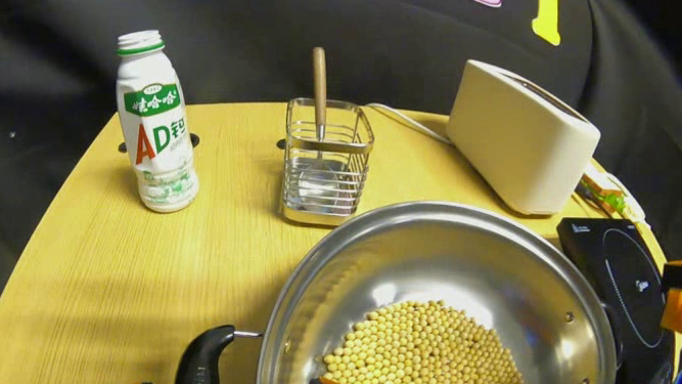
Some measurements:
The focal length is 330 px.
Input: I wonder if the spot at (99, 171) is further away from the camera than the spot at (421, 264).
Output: Yes
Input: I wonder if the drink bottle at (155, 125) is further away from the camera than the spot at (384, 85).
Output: No
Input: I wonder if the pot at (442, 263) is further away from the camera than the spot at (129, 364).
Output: Yes
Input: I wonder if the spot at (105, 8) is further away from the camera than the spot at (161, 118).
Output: Yes
